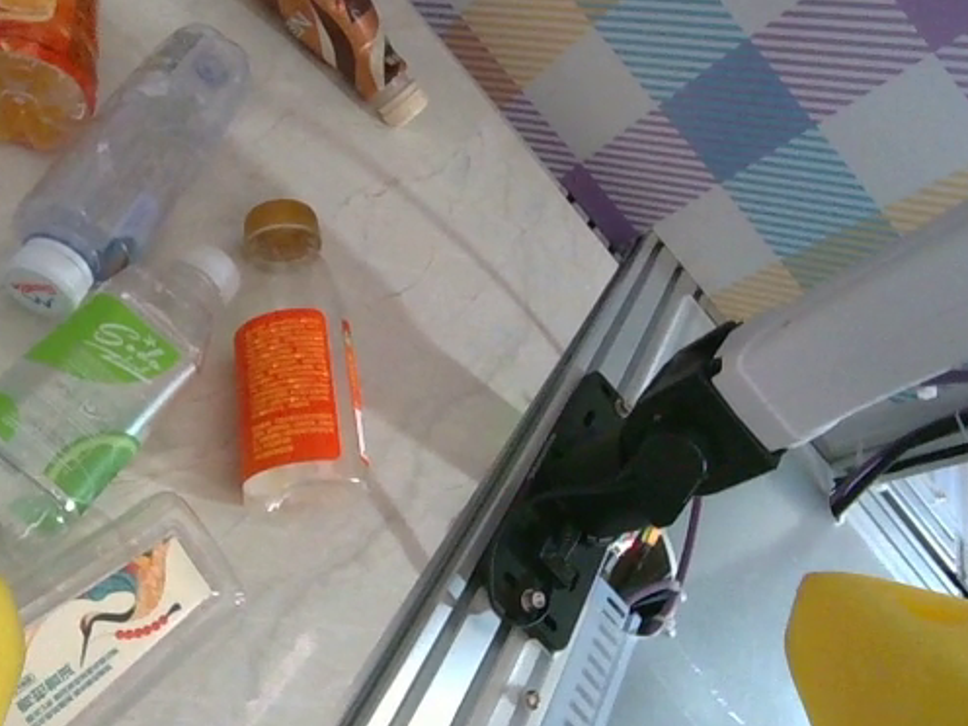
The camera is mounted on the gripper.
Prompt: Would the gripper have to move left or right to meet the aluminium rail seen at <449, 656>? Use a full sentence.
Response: In this image, the aluminium rail seen at <449, 656> sits on the gripper's right.

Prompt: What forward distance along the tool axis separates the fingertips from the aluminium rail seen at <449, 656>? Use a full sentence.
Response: The aluminium rail seen at <449, 656> lies ahead of the gripper tips, along the gripper axis, by 21.4 centimeters.

